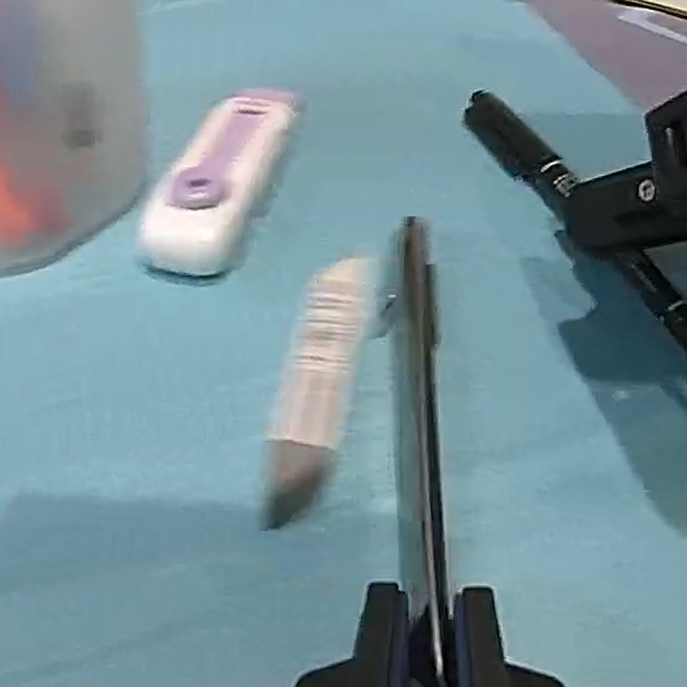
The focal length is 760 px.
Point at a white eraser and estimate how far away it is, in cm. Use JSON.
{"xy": [322, 368], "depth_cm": 14.7}
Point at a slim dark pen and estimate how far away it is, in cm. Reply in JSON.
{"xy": [418, 380], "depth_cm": 16.0}
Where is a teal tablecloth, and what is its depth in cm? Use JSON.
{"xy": [92, 577], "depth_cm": 12.5}
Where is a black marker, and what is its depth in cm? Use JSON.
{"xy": [682, 325], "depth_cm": 18.4}
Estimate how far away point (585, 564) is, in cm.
14.5
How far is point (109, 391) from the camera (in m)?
0.151
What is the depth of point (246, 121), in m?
0.196
